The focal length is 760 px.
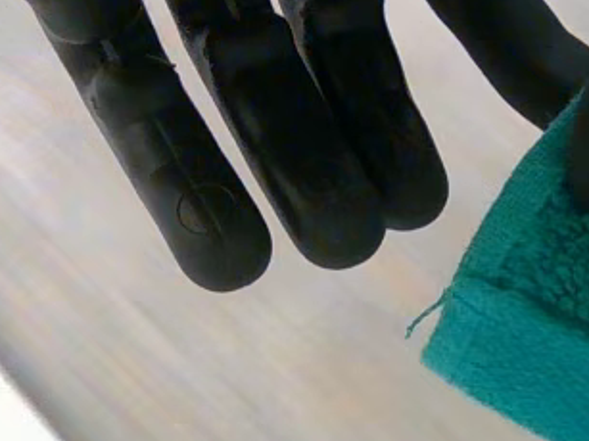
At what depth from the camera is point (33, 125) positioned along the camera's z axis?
2.090ft

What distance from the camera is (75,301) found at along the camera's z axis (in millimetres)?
603

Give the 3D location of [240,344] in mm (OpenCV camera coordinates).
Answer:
(-38, 91, 559)

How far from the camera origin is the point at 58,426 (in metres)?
0.587

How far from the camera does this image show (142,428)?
1.873 ft

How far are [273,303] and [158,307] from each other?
3.51 inches

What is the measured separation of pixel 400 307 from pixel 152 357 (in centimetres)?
18.9

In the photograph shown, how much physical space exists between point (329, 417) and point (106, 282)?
19.9 cm

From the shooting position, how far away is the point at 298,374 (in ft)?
1.779

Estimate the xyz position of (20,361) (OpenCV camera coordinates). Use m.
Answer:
(-0.206, 0.108, 0.606)

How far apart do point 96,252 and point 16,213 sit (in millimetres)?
76

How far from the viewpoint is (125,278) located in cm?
59.4

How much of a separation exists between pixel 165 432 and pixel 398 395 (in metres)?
0.175

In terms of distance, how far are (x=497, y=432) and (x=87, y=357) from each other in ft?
1.020

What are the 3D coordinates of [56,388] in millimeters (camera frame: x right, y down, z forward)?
(-177, 128, 595)

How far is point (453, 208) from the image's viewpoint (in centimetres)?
52.8

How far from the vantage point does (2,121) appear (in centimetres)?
64.6

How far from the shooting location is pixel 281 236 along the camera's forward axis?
563mm
